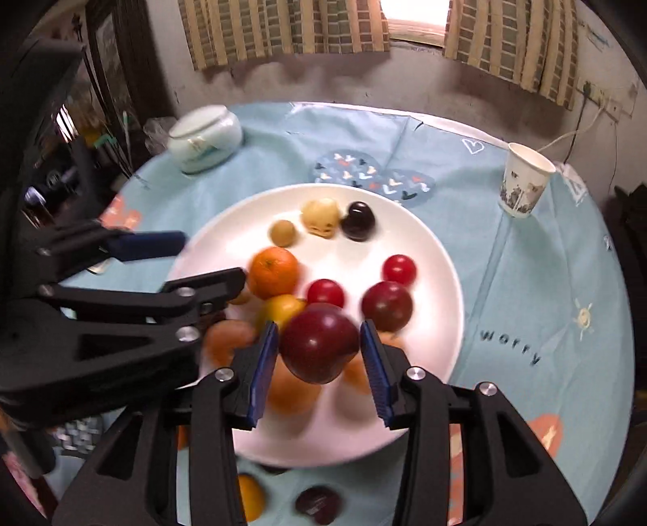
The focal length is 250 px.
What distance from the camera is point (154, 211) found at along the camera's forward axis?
1.056ft

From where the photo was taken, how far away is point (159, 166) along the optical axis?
391mm

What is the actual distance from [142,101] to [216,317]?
154.2 cm

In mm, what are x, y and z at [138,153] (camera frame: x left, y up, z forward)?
(1169, 714, 1154)

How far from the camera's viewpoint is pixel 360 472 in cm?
13.2

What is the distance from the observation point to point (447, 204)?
0.266 m

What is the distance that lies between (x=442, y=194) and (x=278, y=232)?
0.206m

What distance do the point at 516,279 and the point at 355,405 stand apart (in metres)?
0.202

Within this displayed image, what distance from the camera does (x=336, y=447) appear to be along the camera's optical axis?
12.8 cm

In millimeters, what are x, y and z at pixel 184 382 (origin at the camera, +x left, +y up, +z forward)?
(45, -39, 66)

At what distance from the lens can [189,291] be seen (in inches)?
3.64

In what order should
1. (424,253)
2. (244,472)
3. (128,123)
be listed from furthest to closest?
(128,123) > (424,253) > (244,472)

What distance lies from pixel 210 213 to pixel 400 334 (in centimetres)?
26.6

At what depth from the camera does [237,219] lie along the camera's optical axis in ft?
0.826

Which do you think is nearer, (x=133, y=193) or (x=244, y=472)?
(x=244, y=472)

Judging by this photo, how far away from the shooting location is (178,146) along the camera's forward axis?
323mm

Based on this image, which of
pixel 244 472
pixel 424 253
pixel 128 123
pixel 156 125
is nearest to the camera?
pixel 244 472

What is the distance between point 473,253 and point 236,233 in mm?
252

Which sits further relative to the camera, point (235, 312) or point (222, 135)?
point (222, 135)

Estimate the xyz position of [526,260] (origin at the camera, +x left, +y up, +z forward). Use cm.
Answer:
(-23.2, 0.4, 20.8)

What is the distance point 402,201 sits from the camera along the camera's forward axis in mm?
277

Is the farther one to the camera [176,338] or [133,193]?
[133,193]

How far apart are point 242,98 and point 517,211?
121.8cm
